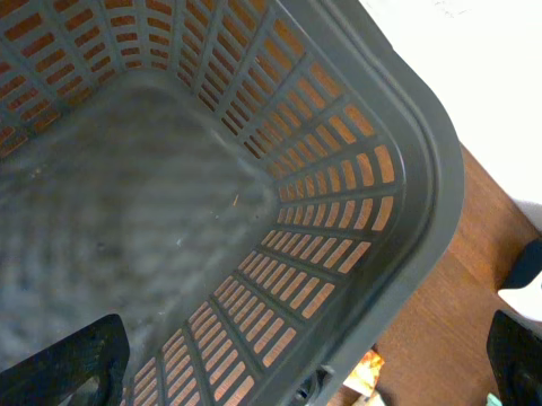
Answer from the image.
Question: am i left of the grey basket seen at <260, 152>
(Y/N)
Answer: N.

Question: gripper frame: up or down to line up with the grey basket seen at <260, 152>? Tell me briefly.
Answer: Move down.

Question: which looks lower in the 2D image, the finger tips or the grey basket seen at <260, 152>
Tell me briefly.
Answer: The finger tips are lower in the 2D image.

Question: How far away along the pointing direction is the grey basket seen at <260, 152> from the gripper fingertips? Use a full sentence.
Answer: Counting only the direction the gripper points, the grey basket seen at <260, 152> is ahead of the jaw tips by 317 millimetres.

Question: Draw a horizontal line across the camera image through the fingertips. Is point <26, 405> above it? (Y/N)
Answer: N.

